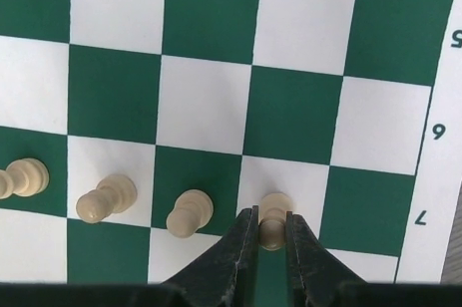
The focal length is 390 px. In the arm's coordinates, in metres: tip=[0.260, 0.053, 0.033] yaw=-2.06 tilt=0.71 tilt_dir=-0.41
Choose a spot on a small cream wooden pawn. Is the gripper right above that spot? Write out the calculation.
Small cream wooden pawn: pixel (114, 194)
Where the gripper would land: (271, 224)
Gap right in the image ≈ -0.063 m
Gap up in the image ≈ 0.010 m
Image right, in the arm's axes = (cos(yaw), sin(yaw)) = (cos(-2.06), sin(-2.06)) = (-0.470, -0.883)
Image up, in the arm's axes = (-sin(yaw), cos(yaw)) = (0.883, -0.470)
Move = gap right * image right + gap up * image up = -0.063 * (-0.470, -0.883) + 0.010 * (0.883, -0.470) = (0.038, 0.051) m
Target = tip + move = (0.260, 0.053) + (0.038, 0.051) = (0.298, 0.104) m
Distance to move = sqrt(0.038^2 + 0.051^2) = 0.064 m
Lined up (within 0.02 m)? 0.064 >= 0.02, so no
